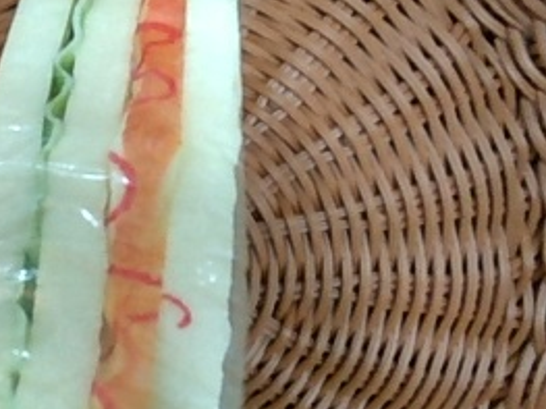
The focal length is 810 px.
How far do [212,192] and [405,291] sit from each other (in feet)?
0.294

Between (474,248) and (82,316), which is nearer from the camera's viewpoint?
(82,316)

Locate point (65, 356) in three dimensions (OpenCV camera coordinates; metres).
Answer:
(-0.034, 0.025, 0.130)

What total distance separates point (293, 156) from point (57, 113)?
7.4 centimetres

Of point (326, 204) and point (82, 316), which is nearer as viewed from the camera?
point (82, 316)

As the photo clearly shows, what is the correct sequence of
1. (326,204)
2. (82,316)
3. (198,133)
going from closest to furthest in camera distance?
(82,316), (198,133), (326,204)

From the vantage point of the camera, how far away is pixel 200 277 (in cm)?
14.4

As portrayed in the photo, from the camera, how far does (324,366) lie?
0.752ft

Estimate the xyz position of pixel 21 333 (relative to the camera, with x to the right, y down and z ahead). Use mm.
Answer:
(-42, 22, 131)

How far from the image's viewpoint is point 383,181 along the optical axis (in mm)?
217

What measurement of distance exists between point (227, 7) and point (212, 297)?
66 millimetres

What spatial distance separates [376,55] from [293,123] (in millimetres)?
27

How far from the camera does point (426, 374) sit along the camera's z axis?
233 mm

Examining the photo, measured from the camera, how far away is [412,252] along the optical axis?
8.79 inches

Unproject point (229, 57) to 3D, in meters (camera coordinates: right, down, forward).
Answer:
(-0.009, -0.030, 0.167)

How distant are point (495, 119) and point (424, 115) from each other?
0.067 feet

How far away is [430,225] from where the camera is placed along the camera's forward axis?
0.222 metres

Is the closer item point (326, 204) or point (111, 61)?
point (111, 61)

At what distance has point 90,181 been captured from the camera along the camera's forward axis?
5.79 inches

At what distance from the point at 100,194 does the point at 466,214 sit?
0.363 ft

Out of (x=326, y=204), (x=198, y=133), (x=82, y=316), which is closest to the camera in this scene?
(x=82, y=316)

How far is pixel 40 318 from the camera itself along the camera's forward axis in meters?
0.133

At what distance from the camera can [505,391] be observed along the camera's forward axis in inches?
9.45
